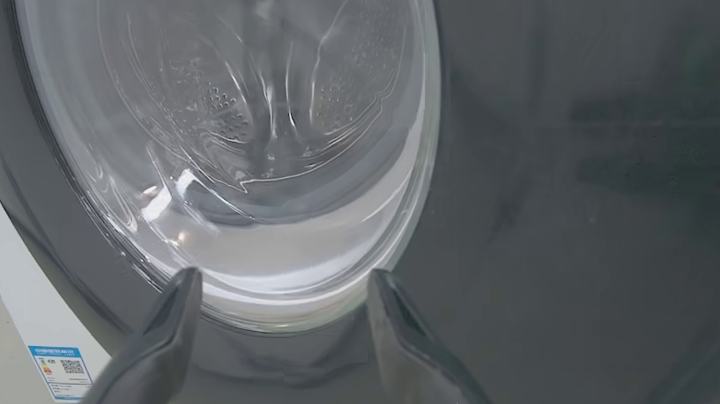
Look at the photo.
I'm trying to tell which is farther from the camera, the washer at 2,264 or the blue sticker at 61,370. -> The blue sticker.
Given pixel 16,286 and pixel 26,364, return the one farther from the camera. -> Pixel 26,364.
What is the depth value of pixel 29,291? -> 41.3 cm.
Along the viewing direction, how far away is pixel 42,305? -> 42.5 cm.
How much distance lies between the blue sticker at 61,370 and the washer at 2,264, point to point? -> 16.9 cm.
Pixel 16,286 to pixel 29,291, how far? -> 1.5 cm.
